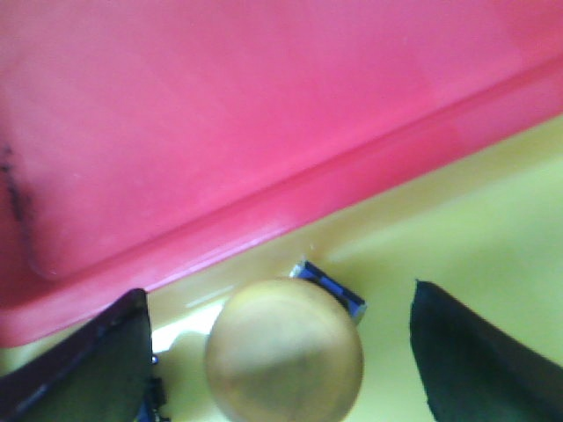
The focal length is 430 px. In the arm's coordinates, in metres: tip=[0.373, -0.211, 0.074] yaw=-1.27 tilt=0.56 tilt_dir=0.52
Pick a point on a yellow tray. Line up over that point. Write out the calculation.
Yellow tray: pixel (457, 229)
Where the gripper would land: (289, 319)
Gap right in the picture ~ 0.059 m
Gap up in the picture ~ 0.030 m
Picture right, in the arm's axes = (cos(yaw), sin(yaw)) = (cos(-1.27), sin(-1.27)) = (0.296, -0.955)
Picture up, in the arm's axes = (-sin(yaw), cos(yaw)) = (0.955, 0.296)
Move = gap right * picture right + gap up * picture up = 0.059 * (0.296, -0.955) + 0.030 * (0.955, 0.296) = (0.046, -0.047) m
Goal = tip + move = (0.373, -0.211) + (0.046, -0.047) = (0.419, -0.258) m
Distance to move = sqrt(0.046**2 + (-0.047)**2) = 0.066 m
Already lined up (within 0.02 m)? 0.066 >= 0.02, so no
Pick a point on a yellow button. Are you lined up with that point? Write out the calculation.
Yellow button: pixel (284, 347)
Where the gripper would land: (289, 319)
Gap right in the picture ~ 0.001 m
Gap up in the picture ~ -0.004 m
Picture right, in the arm's axes = (cos(yaw), sin(yaw)) = (cos(-1.27), sin(-1.27)) = (0.296, -0.955)
Picture up, in the arm's axes = (-sin(yaw), cos(yaw)) = (0.955, 0.296)
Move = gap right * picture right + gap up * picture up = 0.001 * (0.296, -0.955) + (-0.004) * (0.955, 0.296) = (-0.004, -0.002) m
Goal = tip + move = (0.373, -0.211) + (-0.004, -0.002) = (0.369, -0.213) m
Distance to move = sqrt((-0.004)**2 + (-0.002)**2) = 0.004 m
Lined up (within 0.02 m)? 0.004 < 0.02, so yes
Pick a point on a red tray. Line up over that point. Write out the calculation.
Red tray: pixel (220, 113)
Where the gripper would land: (289, 319)
Gap right in the picture ~ -0.037 m
Gap up in the picture ~ 0.086 m
Picture right, in the arm's axes = (cos(yaw), sin(yaw)) = (cos(-1.27), sin(-1.27)) = (0.296, -0.955)
Picture up, in the arm's axes = (-sin(yaw), cos(yaw)) = (0.955, 0.296)
Move = gap right * picture right + gap up * picture up = -0.037 * (0.296, -0.955) + 0.086 * (0.955, 0.296) = (0.071, 0.061) m
Goal = tip + move = (0.373, -0.211) + (0.071, 0.061) = (0.444, -0.150) m
Distance to move = sqrt(0.071**2 + 0.061**2) = 0.094 m
Already lined up (within 0.02 m)? 0.094 >= 0.02, so no
